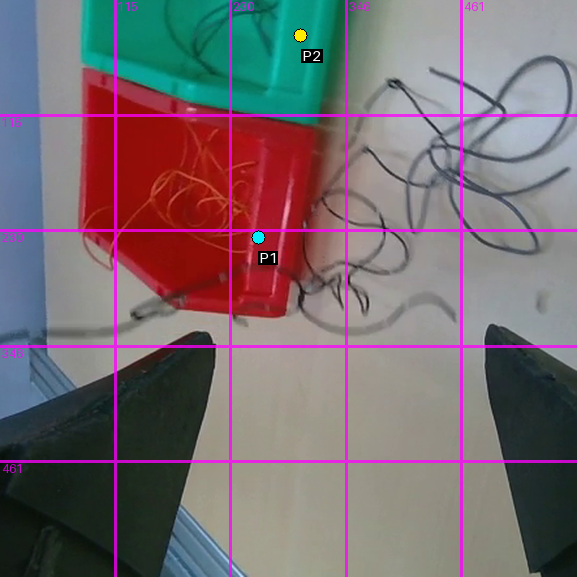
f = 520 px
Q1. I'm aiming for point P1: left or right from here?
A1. left

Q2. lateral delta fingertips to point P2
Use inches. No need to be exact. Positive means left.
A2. 1

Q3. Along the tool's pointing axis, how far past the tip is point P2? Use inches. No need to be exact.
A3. 7

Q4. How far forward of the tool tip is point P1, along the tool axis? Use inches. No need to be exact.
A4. 5

